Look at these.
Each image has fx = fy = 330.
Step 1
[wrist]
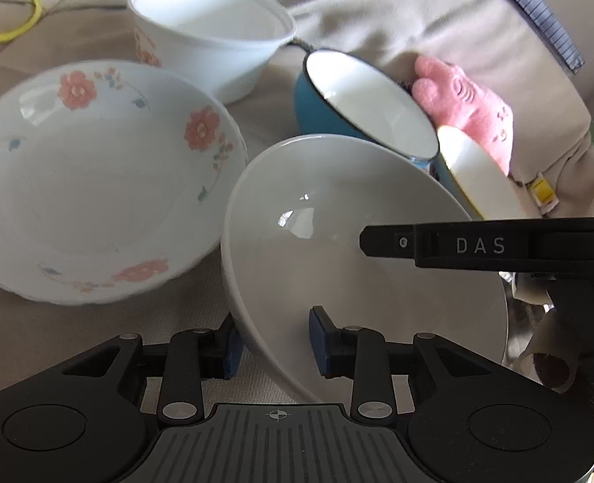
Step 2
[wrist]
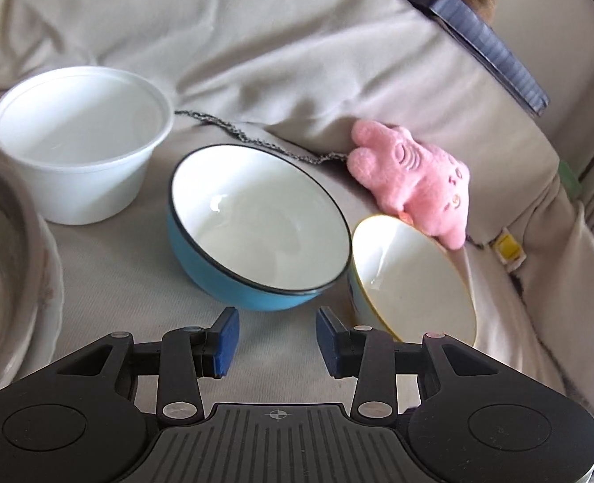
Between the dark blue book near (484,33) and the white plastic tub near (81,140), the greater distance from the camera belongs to the dark blue book.
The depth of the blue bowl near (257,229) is 29.2 centimeters.
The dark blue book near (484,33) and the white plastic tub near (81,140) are 55.1 centimeters apart.
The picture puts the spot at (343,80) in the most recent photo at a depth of 41.0 centimeters.
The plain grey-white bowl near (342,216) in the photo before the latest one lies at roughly 19.7 centimeters from the camera.
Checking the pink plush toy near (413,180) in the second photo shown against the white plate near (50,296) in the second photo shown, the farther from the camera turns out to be the pink plush toy.
